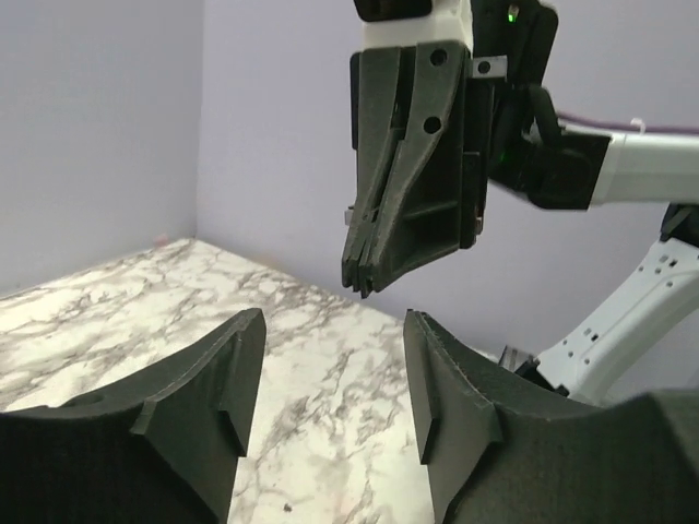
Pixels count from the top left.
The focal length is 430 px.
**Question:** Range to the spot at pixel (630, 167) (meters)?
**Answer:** 0.326m

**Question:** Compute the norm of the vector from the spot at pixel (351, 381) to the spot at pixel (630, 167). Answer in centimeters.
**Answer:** 45.2cm

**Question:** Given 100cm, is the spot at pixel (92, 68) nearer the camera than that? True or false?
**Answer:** true

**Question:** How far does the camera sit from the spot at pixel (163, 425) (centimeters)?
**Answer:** 7.5cm

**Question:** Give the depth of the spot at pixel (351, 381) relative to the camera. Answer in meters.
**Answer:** 0.636m

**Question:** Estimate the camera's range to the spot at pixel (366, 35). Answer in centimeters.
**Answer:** 22.6cm

